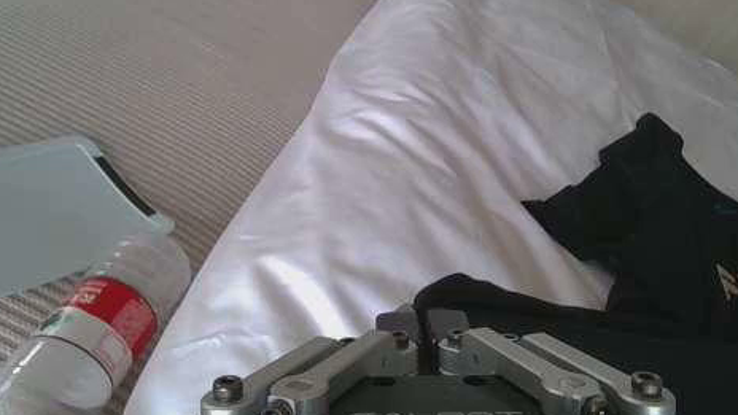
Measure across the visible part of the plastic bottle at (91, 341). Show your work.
Actual size ≈ 5.9 cm
Opposite edges: (57, 310), (125, 372)
Size in pixels = √((125 - 57)² + (372 - 310)²) = 92 px
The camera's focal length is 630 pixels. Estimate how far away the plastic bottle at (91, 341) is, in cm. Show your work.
Distance from the camera = focal length · actual size / size in pixels = 630 · 5.9 / 92 = 40.4 cm
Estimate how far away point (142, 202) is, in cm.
56.7
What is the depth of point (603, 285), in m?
0.473
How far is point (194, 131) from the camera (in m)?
0.692
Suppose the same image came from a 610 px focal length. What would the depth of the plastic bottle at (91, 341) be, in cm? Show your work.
Distance from the camera = focal length · actual size / size in pixels = 610 · 5.9 / 92 = 39.1 cm
